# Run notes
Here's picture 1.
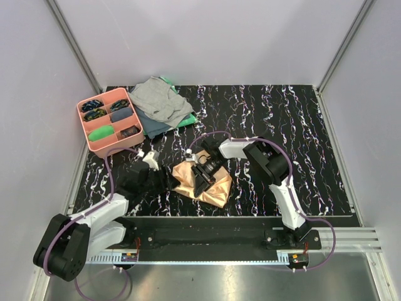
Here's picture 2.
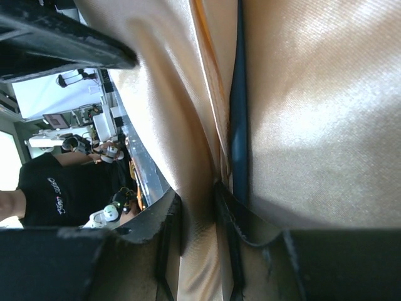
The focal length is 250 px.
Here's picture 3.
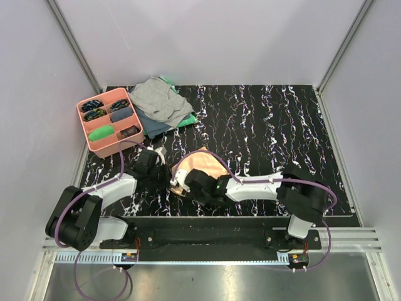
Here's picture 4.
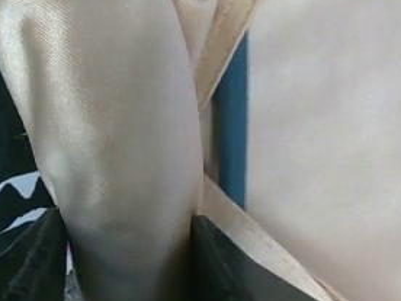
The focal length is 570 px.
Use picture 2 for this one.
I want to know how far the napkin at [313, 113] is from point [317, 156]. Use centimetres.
1.4 centimetres

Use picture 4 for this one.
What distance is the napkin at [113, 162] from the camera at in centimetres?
12.5 centimetres

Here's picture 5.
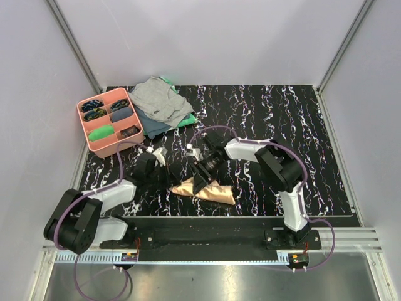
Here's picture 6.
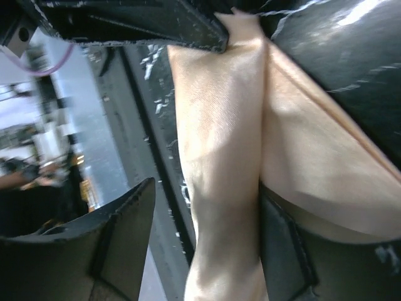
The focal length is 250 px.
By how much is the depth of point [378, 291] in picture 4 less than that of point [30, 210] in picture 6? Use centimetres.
75.5 centimetres

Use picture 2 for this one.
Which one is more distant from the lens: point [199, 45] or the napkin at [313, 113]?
point [199, 45]

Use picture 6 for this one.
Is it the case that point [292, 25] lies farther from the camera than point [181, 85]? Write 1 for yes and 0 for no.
0

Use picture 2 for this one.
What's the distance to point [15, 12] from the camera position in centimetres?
7.9 centimetres

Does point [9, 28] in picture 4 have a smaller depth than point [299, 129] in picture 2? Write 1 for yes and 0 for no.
0

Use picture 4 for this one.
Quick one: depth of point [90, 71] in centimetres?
12.0 centimetres

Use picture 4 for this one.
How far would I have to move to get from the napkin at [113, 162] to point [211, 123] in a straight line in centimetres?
4.1 centimetres

